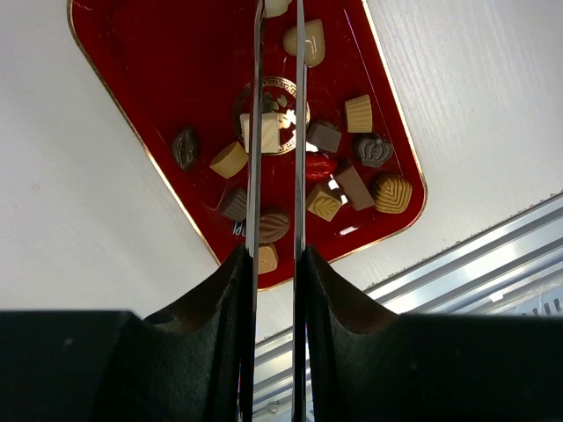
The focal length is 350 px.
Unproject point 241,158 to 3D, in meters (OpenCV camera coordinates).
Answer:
(-0.029, -0.038, 0.241)

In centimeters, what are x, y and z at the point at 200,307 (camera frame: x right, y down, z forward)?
(-2.0, 2.3, 8.4)

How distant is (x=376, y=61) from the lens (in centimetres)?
22.7

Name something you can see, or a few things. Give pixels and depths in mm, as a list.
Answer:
- white table (492, 105): 253 mm
- glossy red tray (158, 53): 226 mm

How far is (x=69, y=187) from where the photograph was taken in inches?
10.14

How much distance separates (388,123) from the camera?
0.24m

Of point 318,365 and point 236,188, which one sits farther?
point 236,188

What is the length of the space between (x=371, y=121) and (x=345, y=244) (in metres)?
0.10

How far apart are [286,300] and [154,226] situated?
129mm

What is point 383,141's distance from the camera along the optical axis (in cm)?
23.9

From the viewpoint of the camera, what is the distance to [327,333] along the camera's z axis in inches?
2.89

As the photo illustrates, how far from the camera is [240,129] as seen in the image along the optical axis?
247 mm

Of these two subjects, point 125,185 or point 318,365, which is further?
point 125,185

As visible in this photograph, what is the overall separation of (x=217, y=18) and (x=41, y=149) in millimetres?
156

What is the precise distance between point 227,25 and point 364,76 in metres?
0.10

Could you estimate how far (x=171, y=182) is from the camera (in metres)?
0.24

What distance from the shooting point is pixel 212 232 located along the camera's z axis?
10.50 inches

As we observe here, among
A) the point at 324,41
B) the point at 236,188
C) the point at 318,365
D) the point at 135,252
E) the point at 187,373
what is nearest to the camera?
the point at 187,373
